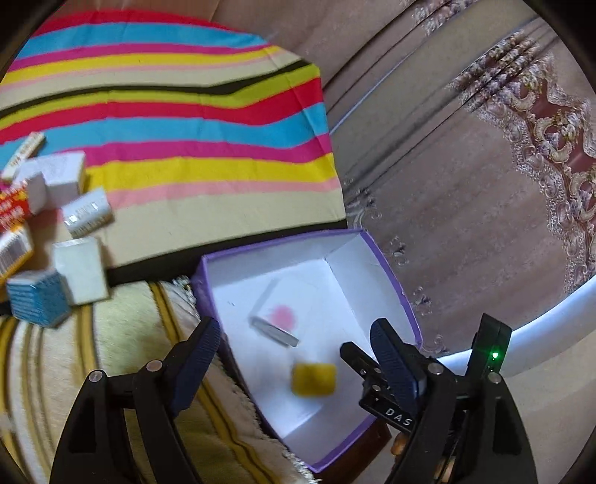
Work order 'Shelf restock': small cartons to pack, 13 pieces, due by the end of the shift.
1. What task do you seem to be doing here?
I seem to be sorting small items between the striped cloth and an open box.
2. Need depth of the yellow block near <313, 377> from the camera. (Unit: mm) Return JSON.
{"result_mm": 305}
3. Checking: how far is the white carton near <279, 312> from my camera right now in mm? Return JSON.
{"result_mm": 341}
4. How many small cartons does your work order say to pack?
The work order says to pack 13 pieces.
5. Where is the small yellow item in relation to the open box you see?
Inside the open box
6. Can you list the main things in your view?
Striped cloths, small boxes, an open purple-rimmed box, a patterned curtain, gripper fingers
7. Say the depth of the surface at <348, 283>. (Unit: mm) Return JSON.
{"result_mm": 431}
